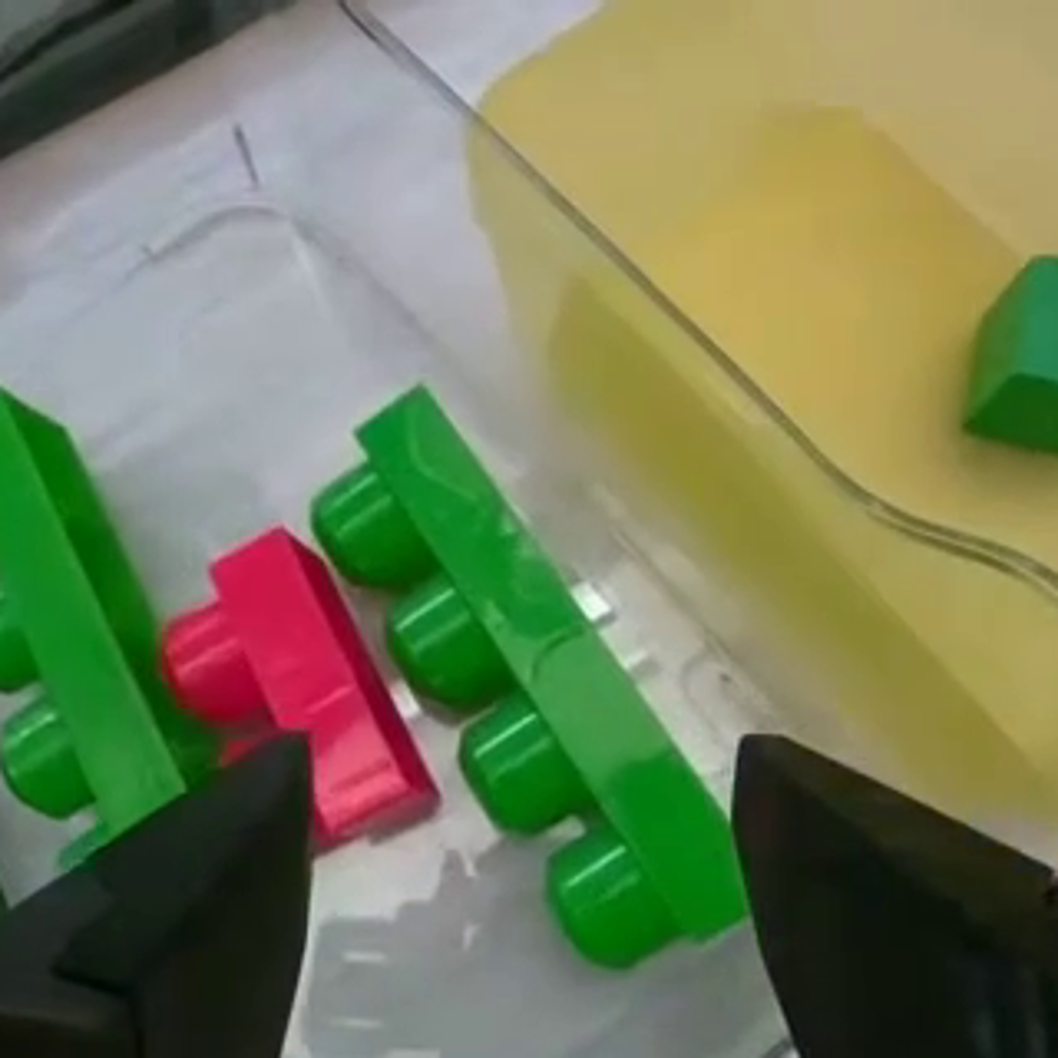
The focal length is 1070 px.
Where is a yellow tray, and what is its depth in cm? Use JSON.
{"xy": [824, 153], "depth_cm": 28.0}
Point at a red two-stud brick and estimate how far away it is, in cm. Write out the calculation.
Pixel: (266, 659)
Opposite edges: (216, 562), (353, 837)
Apparent span = √((353 − 216)² + (837 − 562)²) = 307 px
Physical span ≈ 6.5 cm
Distance from the camera = focal length × physical span ÷ apparent span = 1070 × 6.5 ÷ 307 = 22.7 cm
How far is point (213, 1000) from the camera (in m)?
0.07
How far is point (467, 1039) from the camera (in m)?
0.24
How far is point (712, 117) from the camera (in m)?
0.29
